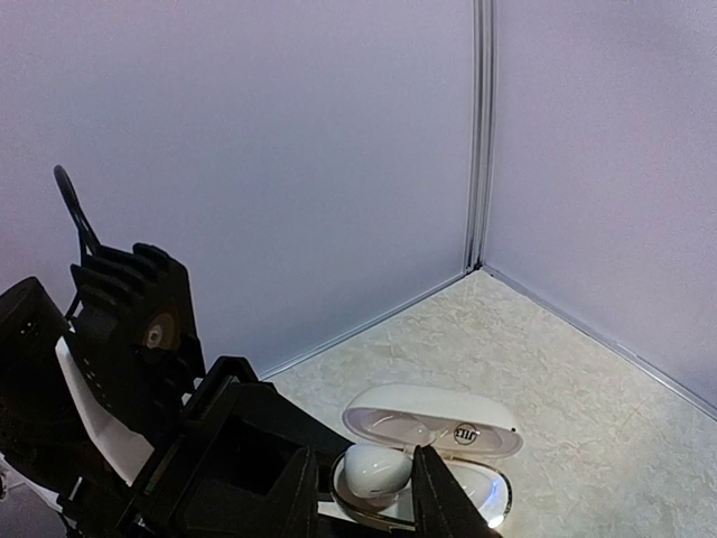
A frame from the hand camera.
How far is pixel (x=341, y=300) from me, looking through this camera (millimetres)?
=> 665
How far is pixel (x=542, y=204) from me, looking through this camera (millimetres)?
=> 633
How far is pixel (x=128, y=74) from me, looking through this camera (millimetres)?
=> 332
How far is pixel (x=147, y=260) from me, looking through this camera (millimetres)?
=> 88
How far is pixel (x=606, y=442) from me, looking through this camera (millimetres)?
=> 416
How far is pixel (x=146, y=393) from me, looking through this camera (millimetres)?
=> 92
